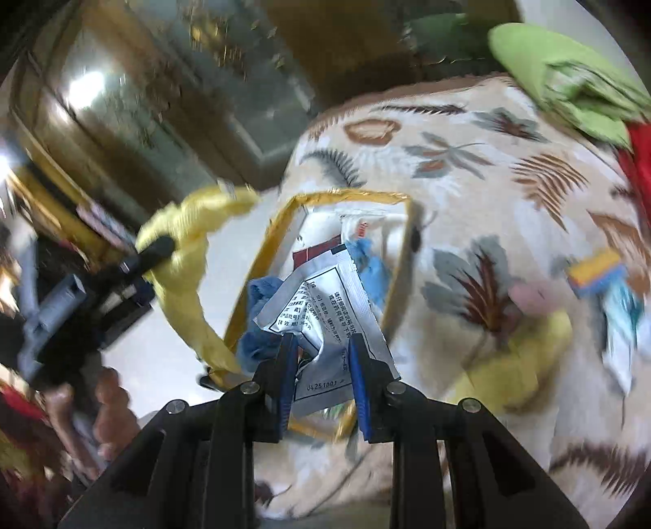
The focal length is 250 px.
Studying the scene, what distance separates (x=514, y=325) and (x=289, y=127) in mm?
1191

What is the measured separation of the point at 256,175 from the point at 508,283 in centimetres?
137.9

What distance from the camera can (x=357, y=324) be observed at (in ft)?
0.440

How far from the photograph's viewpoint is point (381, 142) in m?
0.422

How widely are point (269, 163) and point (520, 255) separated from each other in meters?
1.288

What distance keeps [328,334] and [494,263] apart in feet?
0.719

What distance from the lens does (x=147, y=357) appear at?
1.214 metres

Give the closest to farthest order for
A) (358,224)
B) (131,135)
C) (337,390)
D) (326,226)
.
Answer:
(337,390) → (358,224) → (326,226) → (131,135)

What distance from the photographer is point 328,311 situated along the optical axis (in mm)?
137

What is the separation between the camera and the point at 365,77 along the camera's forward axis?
77.2 centimetres

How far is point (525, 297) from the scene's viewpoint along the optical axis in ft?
0.652

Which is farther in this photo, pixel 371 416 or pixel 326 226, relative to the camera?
pixel 326 226

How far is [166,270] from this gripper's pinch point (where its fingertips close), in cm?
11.2

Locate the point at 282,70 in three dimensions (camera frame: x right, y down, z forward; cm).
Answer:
(-16.8, -86.0, 78.1)

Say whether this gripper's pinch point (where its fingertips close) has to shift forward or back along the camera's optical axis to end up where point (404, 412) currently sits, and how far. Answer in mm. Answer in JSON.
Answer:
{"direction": "back", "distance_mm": 64}

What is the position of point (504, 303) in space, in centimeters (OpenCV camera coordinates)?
(18.8, 2.9, 20.7)

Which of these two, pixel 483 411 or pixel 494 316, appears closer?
pixel 483 411

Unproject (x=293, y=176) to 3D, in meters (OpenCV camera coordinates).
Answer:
(-0.062, -0.215, 0.514)

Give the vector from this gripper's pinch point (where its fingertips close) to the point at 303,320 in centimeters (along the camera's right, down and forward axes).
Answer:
(-1.2, -1.1, 1.2)

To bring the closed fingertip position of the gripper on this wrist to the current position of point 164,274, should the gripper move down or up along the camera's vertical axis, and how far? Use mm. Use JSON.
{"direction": "up", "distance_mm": 37}

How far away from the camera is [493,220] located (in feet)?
0.840

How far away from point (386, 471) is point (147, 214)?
2.321 m

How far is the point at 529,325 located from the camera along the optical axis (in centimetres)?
18.0

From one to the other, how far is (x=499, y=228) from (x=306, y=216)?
0.926 feet

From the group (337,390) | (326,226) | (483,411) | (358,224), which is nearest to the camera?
(483,411)

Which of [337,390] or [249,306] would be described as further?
[249,306]

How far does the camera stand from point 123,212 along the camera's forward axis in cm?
173.7
